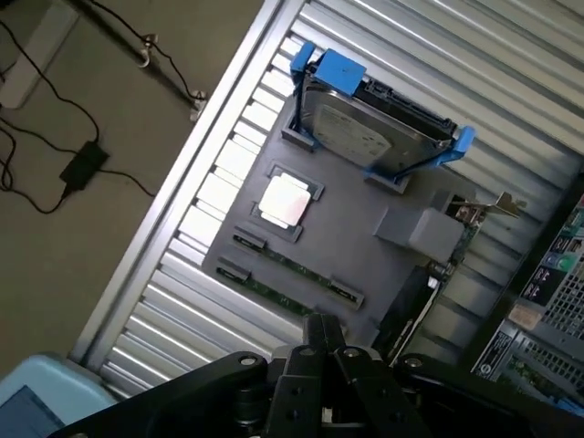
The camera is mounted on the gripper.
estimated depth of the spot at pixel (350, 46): 14.6 inches
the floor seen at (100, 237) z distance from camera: 49.2 inches
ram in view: yes
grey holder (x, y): (347, 237)
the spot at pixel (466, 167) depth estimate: 14.7 inches
